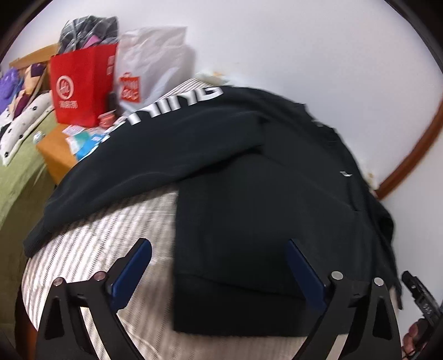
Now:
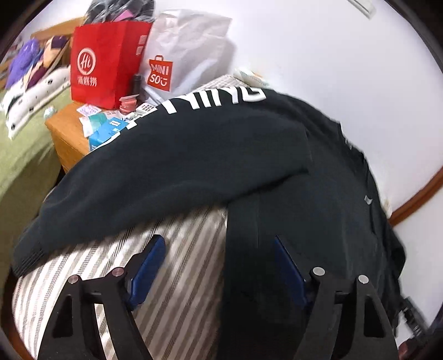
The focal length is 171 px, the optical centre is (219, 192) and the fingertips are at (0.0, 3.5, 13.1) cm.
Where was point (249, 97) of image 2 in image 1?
[205, 97]
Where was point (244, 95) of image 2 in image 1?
[199, 96]
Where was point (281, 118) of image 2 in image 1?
[238, 109]
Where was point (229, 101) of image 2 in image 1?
[186, 104]
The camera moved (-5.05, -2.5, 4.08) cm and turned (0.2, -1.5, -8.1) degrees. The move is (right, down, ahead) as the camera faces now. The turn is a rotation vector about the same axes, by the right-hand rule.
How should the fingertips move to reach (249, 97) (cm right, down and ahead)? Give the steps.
Match in image 1: (205, 97)
Lens distortion: too large to triangulate
Estimated depth ≈ 28.3 cm
Right of the camera ≈ 5.7 cm
Down from the camera ≈ -18.1 cm
From the fingertips = (right, down, depth) − fingertips = (5.7, -18.1, 28.3) − (0.0, 3.5, 13.1) = (5.7, -21.6, 15.2) cm
Between the fingers? no
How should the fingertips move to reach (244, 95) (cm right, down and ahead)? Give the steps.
Match in image 1: (199, 96)
Lens distortion: too large to triangulate
Estimated depth ≈ 27.8 cm
Right of the camera ≈ 4.5 cm
Down from the camera ≈ -18.2 cm
From the fingertips = (right, down, depth) − fingertips = (4.5, -18.2, 27.8) − (0.0, 3.5, 13.1) = (4.5, -21.7, 14.7) cm
Between the fingers? no
